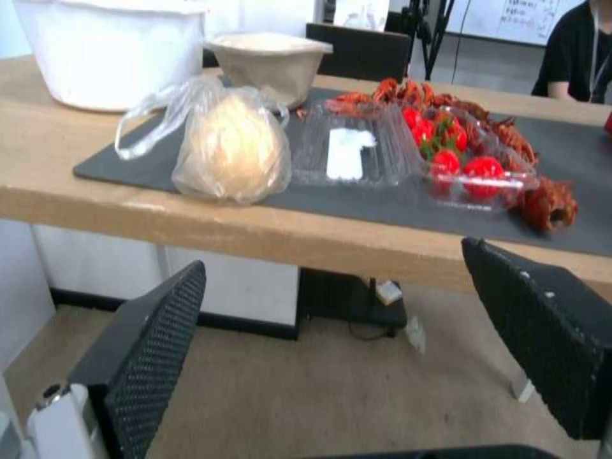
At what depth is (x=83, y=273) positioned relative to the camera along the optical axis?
1068 millimetres

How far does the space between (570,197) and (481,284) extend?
0.622ft

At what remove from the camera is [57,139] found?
30.3cm

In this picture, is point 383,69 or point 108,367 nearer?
point 108,367

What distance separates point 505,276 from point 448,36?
282.5 centimetres

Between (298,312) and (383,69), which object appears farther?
(298,312)

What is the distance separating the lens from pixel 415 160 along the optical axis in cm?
25.2

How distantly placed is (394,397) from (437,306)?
47.2cm

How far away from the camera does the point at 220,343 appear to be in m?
1.104

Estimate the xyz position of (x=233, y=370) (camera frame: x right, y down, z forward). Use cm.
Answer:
(-23.9, 34.2, 103.5)

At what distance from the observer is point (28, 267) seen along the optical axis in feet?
3.241

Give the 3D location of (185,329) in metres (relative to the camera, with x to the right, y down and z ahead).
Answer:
(-0.040, 0.024, 0.103)

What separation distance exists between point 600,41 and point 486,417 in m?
1.592

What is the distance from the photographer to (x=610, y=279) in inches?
8.32

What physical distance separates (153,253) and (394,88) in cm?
86.4

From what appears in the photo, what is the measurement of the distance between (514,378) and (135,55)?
1.313 metres

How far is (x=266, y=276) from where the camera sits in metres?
1.062

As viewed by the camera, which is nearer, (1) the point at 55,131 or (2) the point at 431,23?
(1) the point at 55,131

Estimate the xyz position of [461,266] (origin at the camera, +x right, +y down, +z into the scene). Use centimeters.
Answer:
(11.0, 1.7, 21.7)

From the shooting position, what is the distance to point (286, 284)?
3.509 feet

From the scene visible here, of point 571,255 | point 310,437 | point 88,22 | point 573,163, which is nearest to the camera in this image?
point 571,255

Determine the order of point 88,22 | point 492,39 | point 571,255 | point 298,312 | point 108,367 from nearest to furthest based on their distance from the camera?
point 108,367
point 571,255
point 88,22
point 298,312
point 492,39

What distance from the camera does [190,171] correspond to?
0.748 feet
